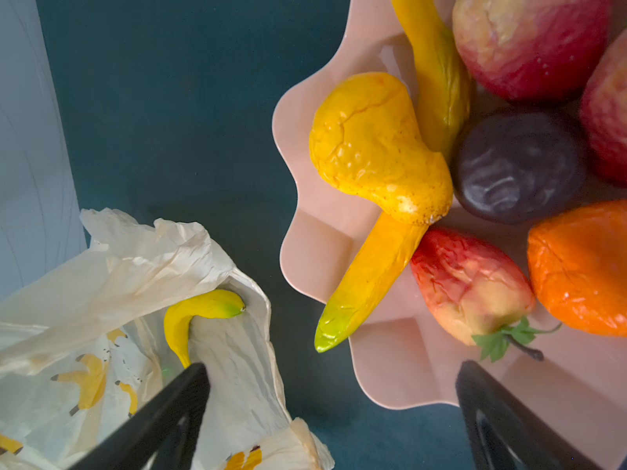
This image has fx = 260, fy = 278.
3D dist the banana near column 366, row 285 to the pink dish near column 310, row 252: 5.1 centimetres
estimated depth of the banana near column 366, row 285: 16.1 centimetres
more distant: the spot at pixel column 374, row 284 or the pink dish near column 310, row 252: The pink dish near column 310, row 252
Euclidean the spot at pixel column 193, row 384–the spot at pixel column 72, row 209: 66.0 centimetres
